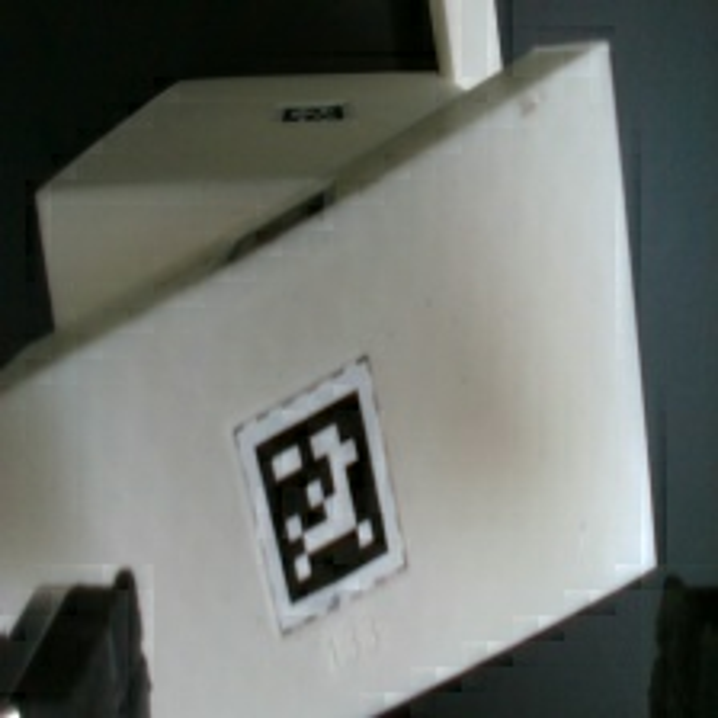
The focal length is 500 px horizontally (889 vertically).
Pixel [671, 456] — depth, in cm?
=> 29.7 cm from the camera.
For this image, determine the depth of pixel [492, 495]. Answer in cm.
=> Roughly 9.5 cm.
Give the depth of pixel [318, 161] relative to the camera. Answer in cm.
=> Looks like 11.8 cm.
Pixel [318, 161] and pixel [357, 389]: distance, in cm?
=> About 4.2 cm apart.
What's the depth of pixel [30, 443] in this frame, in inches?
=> 3.5 in from the camera.
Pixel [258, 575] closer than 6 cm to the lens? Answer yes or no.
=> No.
